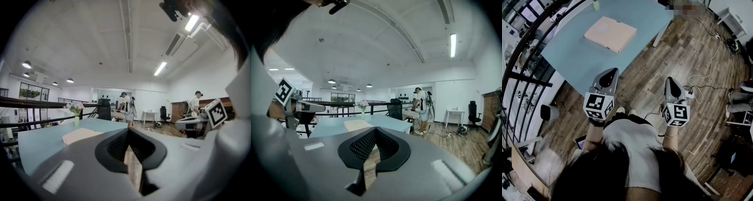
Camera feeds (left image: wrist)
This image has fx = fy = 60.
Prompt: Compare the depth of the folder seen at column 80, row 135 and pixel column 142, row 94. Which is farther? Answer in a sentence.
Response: It would be pixel column 142, row 94.

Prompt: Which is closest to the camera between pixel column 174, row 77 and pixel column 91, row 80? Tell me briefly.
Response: Pixel column 174, row 77.

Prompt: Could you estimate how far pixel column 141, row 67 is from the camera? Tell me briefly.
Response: Maybe 3.36 m.

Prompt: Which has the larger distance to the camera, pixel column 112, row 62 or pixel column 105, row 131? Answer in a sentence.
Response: That's pixel column 112, row 62.

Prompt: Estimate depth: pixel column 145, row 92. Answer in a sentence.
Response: I'd say 3.90 m.

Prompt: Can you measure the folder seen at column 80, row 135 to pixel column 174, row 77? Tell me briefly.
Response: ~4.94 m

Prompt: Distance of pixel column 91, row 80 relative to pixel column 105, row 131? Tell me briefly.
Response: ~4.55 m

